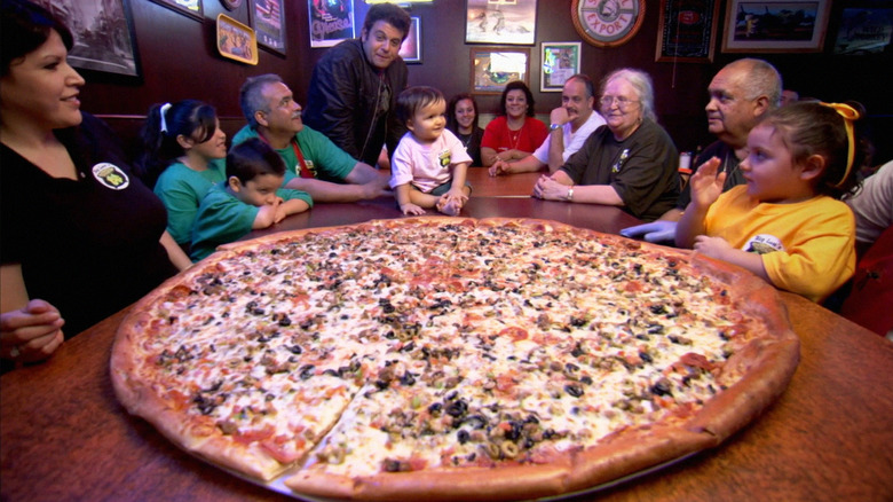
What would you say the width of the framed photograph located at x=498, y=68 is in m? Answer in JSON.
Answer: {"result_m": 0.42}
The yellow hair bow located at x=850, y=134 or the framed photograph located at x=498, y=68: which one is nearer the camera? Answer in JSON.
Answer: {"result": "yellow hair bow"}
will need to grip the elderly woman with gray hair located at x=621, y=155, how wide is it
Measure in m. Answer in JSON.
Answer: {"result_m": 0.44}
What is the distance between the framed photograph located at x=498, y=68 and the yellow hair bow located at x=850, y=134, measured point to point in m? Answer in JSON.
Answer: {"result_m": 3.02}
